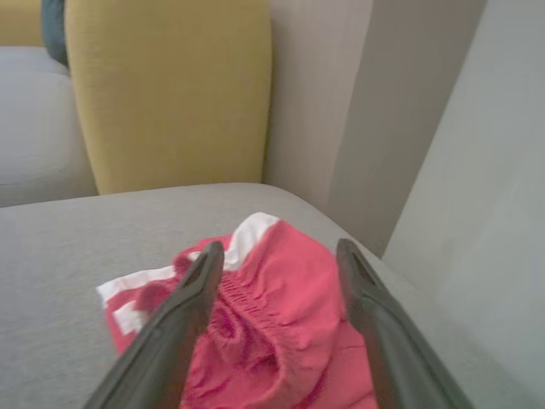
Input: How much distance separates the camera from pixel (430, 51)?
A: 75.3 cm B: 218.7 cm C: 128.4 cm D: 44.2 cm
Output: D
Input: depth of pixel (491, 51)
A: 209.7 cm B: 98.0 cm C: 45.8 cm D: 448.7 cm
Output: C
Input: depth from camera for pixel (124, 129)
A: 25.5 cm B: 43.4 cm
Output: B
